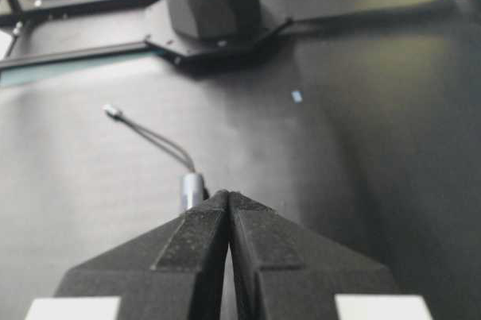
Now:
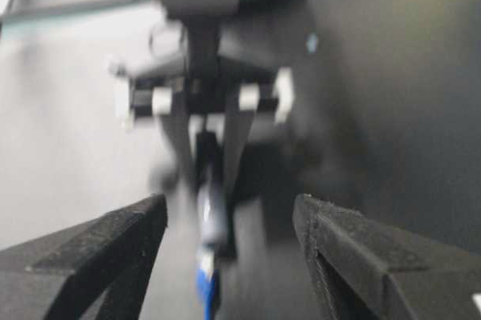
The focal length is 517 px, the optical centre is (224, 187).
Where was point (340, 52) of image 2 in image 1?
[325, 103]
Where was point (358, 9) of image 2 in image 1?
[341, 63]
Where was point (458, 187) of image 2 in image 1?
[435, 233]
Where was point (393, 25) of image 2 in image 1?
[375, 78]
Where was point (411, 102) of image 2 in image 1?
[391, 151]
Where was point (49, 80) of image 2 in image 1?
[46, 125]
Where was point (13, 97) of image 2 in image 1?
[10, 141]
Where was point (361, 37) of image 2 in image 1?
[344, 89]
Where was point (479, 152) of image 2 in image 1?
[455, 199]
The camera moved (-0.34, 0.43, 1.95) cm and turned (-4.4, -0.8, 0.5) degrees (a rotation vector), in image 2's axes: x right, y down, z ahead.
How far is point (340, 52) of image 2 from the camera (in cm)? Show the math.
In image 1: (325, 103)
Lens distortion: small
Corrected for the turn = (325, 103) rotated by (4.4, 0.8, -0.5) degrees = (333, 60)
Shift in y = 60 - 52 = 8 px, too small to triangulate
Depth by eye: about 54.7 cm
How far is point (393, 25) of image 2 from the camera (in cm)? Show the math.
In image 1: (375, 78)
Lens distortion: small
Corrected for the turn = (375, 78) rotated by (4.4, 0.8, -0.5) degrees = (385, 34)
Shift in y = 34 - 25 = 9 px, too small to triangulate
Depth by eye: about 56.5 cm
